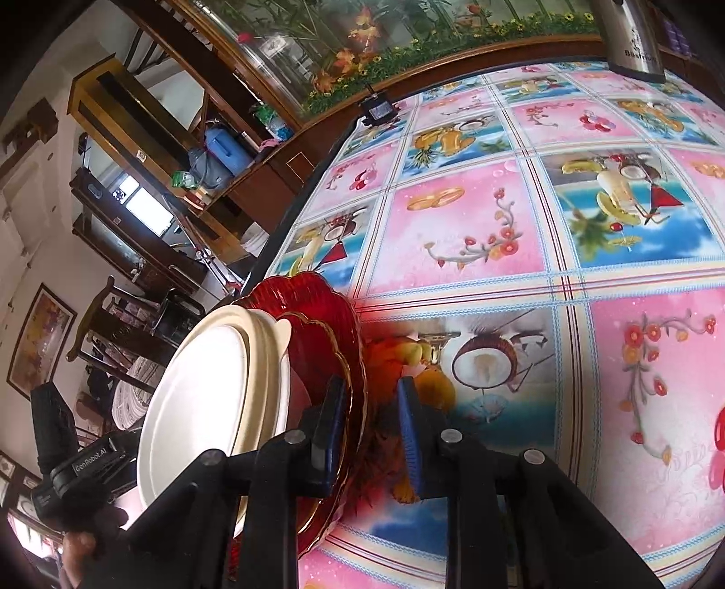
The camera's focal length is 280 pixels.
The actual distance between the surface at column 386, row 259 and the surface at column 412, row 419 is close to one hundred forty-nine millimetres.
The actual distance between the surface at column 495, row 225 and the surface at column 512, row 256 is close to thirty-two millimetres.
The actual distance between the surface at column 432, row 398 and the surface at column 373, row 394 is close to thirty-six millimetres.
The distance from the camera to the surface at column 495, row 225 is one hundred seventy-three millimetres.
The camera sees the surface at column 373, row 394 at a depth of one hundred fifty-seven millimetres.
In camera coordinates, the surface at column 412, row 419 has a depth of eighty-eight millimetres.
The distance between the lens and the surface at column 386, row 259 is two hundred fifteen millimetres.
